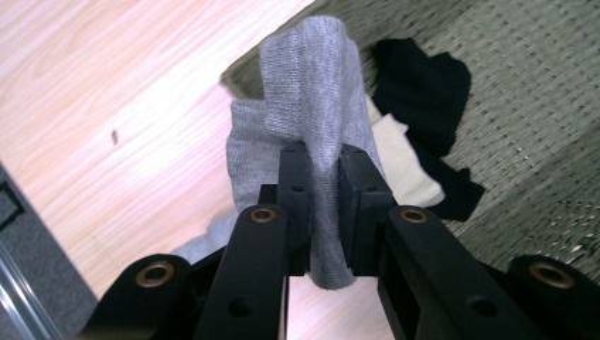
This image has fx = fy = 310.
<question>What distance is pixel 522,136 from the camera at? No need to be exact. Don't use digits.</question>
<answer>three hundred two millimetres</answer>
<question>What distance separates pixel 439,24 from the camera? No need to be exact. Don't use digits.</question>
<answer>three hundred ten millimetres</answer>
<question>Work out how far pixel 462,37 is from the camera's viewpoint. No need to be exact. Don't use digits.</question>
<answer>three hundred nine millimetres</answer>
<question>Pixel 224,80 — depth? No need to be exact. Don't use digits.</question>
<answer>one hundred ninety-seven millimetres</answer>
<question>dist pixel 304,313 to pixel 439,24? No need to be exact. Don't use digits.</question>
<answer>three hundred twenty-one millimetres</answer>
